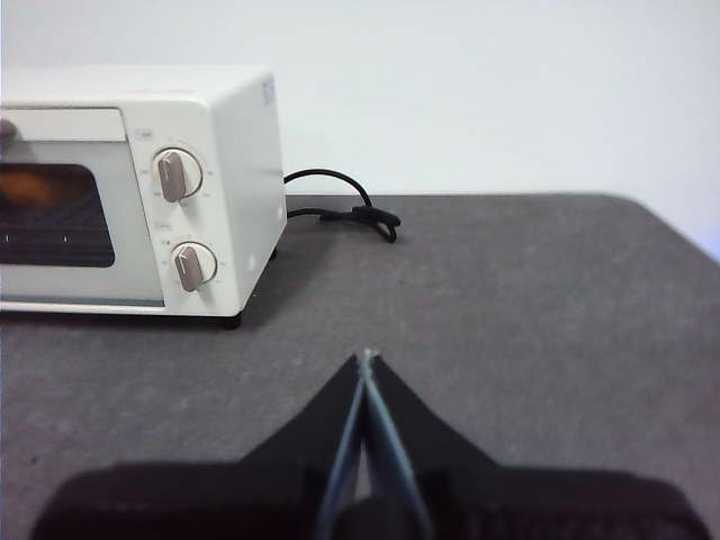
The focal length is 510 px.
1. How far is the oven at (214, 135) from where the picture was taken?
About 0.366 metres
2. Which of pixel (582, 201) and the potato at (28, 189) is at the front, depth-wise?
The potato at (28, 189)
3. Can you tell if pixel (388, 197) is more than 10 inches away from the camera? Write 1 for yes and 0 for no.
1
